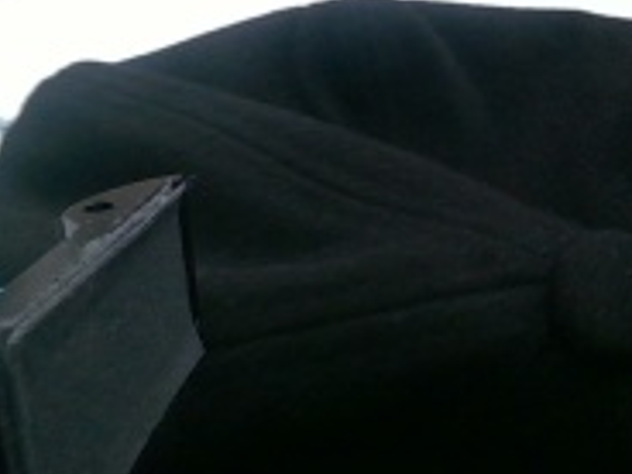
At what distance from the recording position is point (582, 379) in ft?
0.334

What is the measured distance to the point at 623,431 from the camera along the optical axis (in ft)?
0.335

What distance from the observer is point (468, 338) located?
106mm

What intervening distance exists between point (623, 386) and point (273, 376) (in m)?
0.050

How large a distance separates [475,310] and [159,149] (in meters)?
0.076

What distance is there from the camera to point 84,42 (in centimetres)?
37.0

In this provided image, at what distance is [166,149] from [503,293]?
0.252 ft

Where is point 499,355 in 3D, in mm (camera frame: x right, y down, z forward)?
(26, 17, 105)

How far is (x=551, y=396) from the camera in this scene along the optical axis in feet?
0.339

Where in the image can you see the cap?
[492,176]

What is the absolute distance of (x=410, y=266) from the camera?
11.5 centimetres

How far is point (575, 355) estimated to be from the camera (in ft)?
0.331

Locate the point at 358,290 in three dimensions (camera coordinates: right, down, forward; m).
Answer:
(0.007, 0.008, 0.115)

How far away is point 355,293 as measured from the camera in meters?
0.115
